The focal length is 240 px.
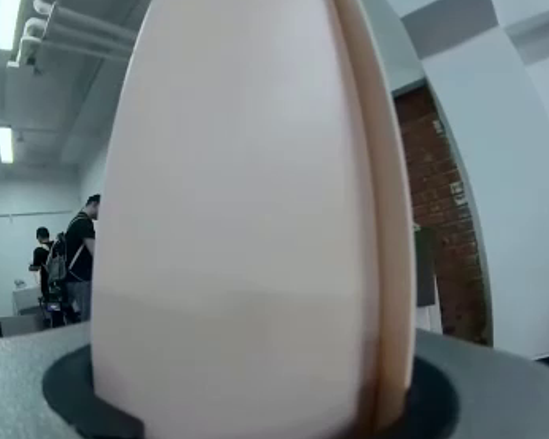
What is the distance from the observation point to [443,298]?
1.12 meters

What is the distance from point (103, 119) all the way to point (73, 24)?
2043 millimetres

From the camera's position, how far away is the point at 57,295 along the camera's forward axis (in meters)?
1.60

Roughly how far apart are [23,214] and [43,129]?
1928mm

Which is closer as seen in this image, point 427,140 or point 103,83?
point 427,140

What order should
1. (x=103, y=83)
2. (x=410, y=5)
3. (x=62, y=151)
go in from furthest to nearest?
(x=62, y=151), (x=103, y=83), (x=410, y=5)

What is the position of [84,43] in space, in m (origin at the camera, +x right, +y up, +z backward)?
(-1.811, 1.675, -1.512)

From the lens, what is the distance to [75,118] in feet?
8.85

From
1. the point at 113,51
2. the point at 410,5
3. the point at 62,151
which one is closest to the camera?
the point at 410,5

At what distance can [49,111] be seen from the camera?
2.34 metres

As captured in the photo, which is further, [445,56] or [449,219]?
[449,219]

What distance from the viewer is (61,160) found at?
12.215ft

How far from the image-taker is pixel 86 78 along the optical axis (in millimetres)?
2093

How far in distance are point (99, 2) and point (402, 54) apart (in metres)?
2.60

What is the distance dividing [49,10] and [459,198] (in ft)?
9.40

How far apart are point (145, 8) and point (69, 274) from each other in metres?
2.52

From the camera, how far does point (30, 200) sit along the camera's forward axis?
3.36 meters

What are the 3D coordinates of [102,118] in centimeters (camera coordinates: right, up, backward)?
(-265.5, 153.3, -293.6)

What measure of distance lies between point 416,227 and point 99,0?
10.122 feet

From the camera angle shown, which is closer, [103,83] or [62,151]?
[103,83]

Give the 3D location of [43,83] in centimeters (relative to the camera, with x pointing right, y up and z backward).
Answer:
(-279.1, 160.1, -183.8)

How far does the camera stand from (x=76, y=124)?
283.0 centimetres

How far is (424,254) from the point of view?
78.3cm
